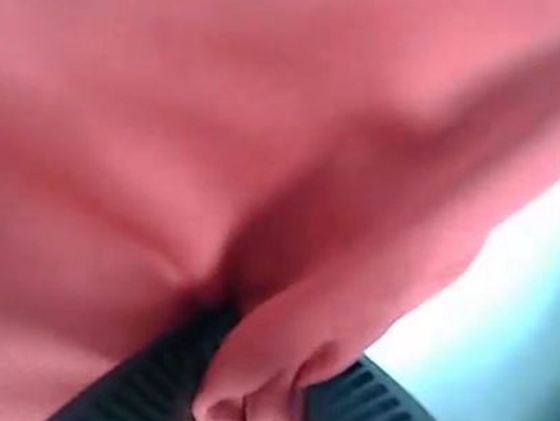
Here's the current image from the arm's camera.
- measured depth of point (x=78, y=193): 118 millimeters.
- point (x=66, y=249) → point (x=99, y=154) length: 20 millimeters.
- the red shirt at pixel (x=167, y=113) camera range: 115 millimeters.
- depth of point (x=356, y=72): 115 millimeters.
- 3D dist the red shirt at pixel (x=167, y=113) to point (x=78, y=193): 23 millimeters.
